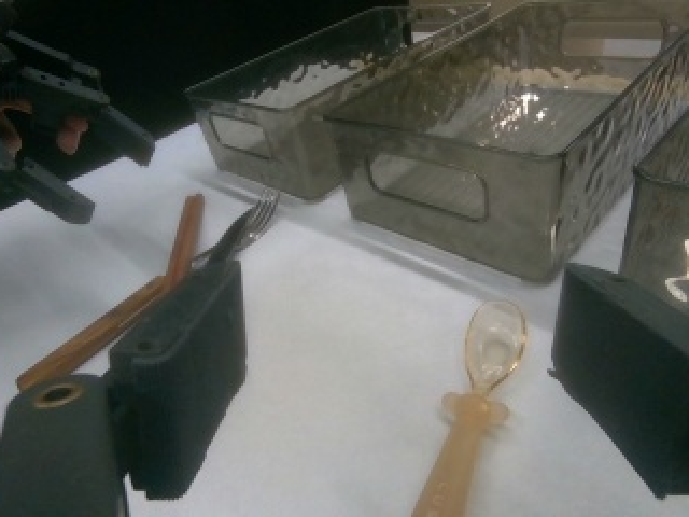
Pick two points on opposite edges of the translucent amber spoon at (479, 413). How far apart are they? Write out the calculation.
Actual span ~ 2.5 cm
Endpoints: (444, 405), (503, 420)
Span in the image = sqrt((503 - 444)**2 + (420 - 405)**2) = 61 px
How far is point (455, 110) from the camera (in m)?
0.398
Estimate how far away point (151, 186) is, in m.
0.448
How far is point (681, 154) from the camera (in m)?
0.220
